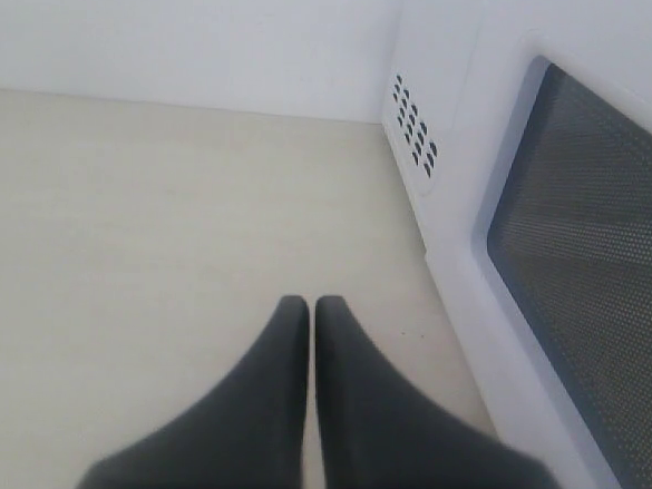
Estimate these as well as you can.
Q1. Any idea how far the spot at pixel 356,420 is from the spot at pixel 103,450 (m)? Answer in a sentence.
A1. My estimate is 0.245 m.

Q2. Tell me the distance between the camera and the spot at pixel 103,450. Measure in m. Tell me briefly.
A2. Roughly 0.272 m.

Q3. In three-dimensional space, how far apart are the spot at pixel 557,361 and the spot at pixel 422,137 (m)? Answer in a sentence.
A3. It's about 0.241 m.

Q4. Tell me: the spot at pixel 560,36 or the spot at pixel 422,137, which is nearer the camera? Answer in a sentence.
A4. That would be the spot at pixel 560,36.

Q5. Of the spot at pixel 281,332 and the spot at pixel 605,260, which sits deeper in the scene? Answer in a sentence.
A5. That would be the spot at pixel 605,260.

Q6. The spot at pixel 281,332 to the spot at pixel 605,260, how far (m)? Tell me briefly.
A6. roughly 0.178 m

Q7. If I'm looking through this camera, how far away is the spot at pixel 356,420 (m)? Tell me briefly.
A7. 0.069 m or so.

